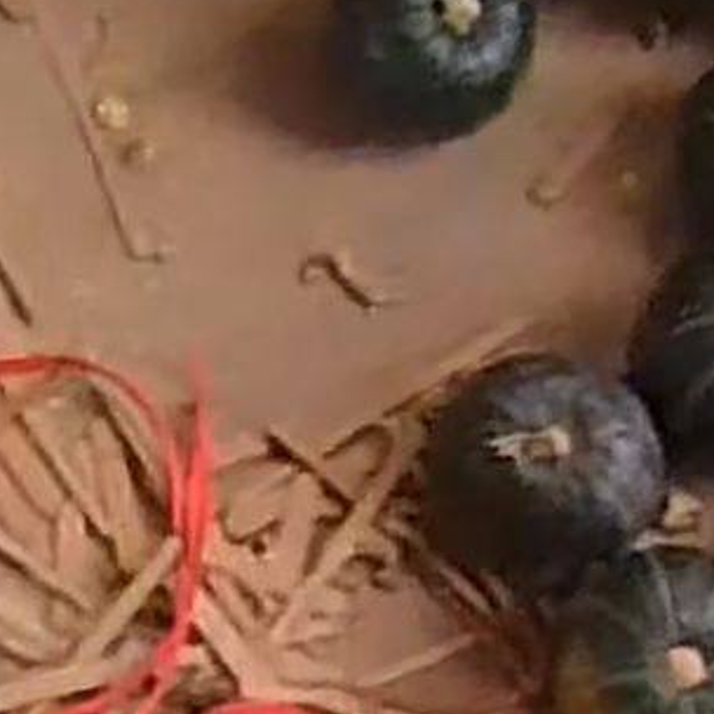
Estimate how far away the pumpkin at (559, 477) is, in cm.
61.1
